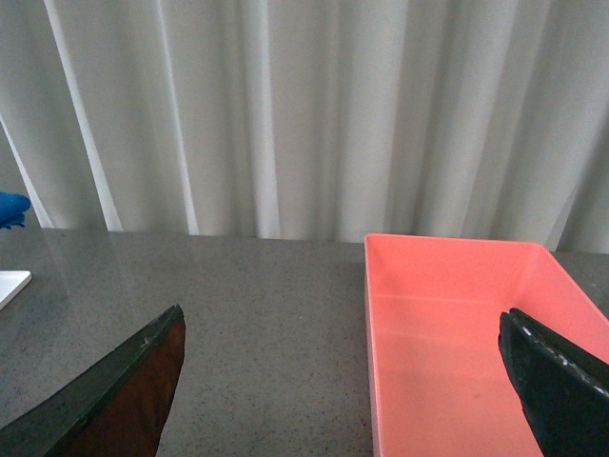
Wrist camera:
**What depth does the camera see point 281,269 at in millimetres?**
643 mm.

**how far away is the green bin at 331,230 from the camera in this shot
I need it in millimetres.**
Can't see any green bin.

